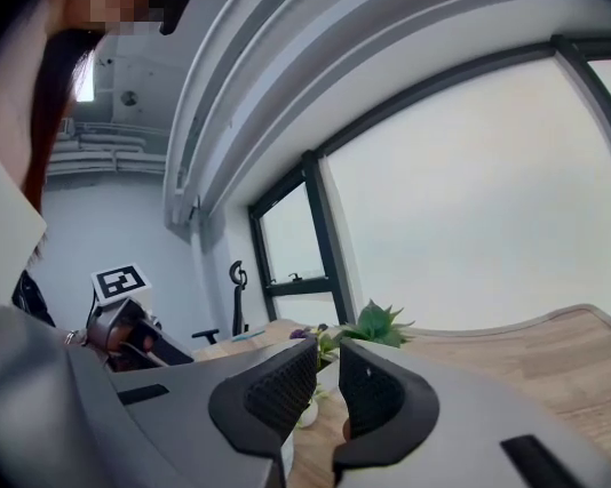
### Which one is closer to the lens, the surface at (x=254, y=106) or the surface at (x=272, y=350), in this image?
surface at (x=272, y=350)

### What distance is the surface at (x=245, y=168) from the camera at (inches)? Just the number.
49.4

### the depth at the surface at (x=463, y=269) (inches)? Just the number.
22.5

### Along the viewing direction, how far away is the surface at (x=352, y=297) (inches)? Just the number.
39.3

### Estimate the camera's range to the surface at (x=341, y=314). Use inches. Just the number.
37.9

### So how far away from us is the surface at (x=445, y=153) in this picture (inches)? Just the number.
23.6

